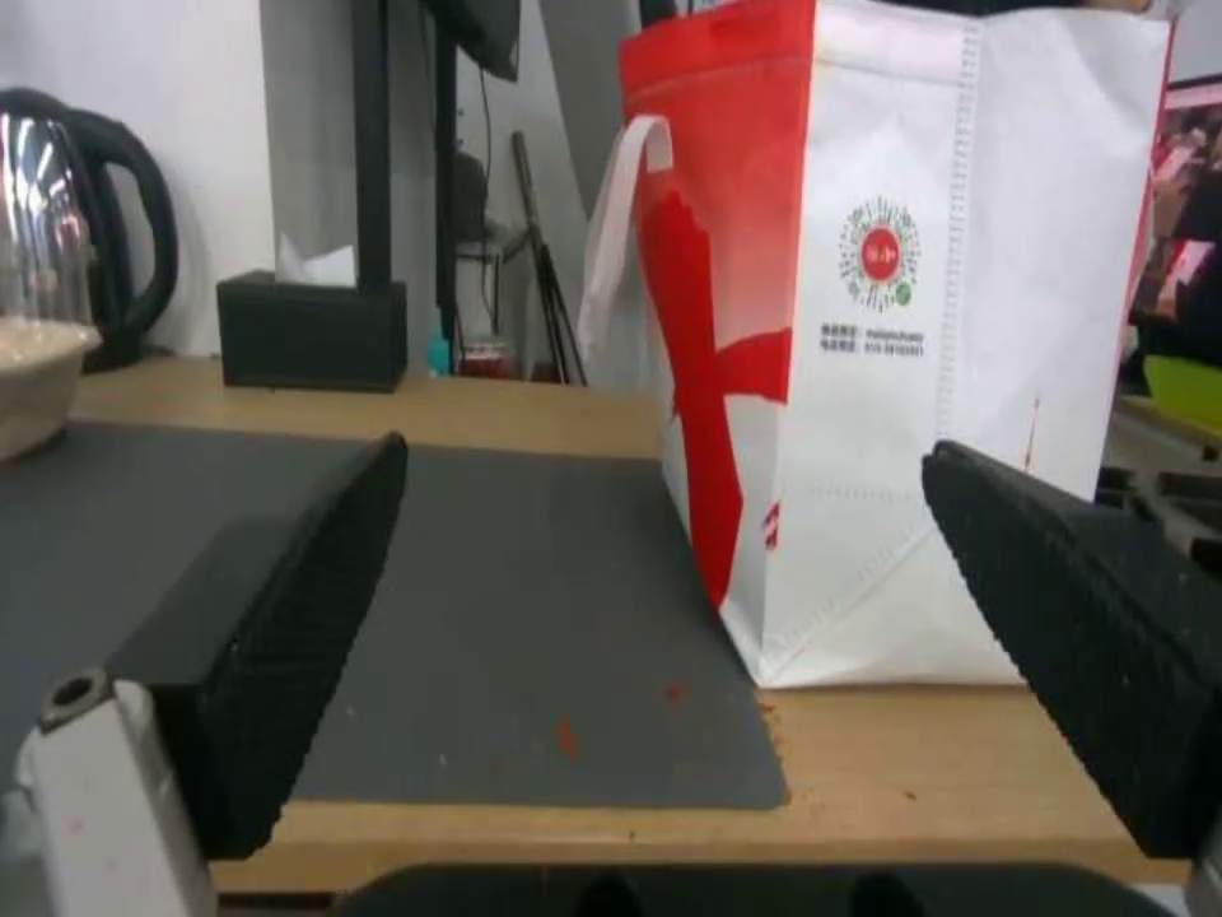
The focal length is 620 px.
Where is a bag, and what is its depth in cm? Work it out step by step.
Position in the image: (889, 199)
Edge pixels: (582, 305), (1115, 370)
Apparent size = √((1115 − 582)² + (370 − 305)²) = 537 px
Physical size ≈ 30.4 cm
Depth = focal length × physical size ÷ apparent size = 620 × 30.4 ÷ 537 = 35.1 cm
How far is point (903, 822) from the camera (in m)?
0.28
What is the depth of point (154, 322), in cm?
79.6
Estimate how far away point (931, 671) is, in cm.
35.9
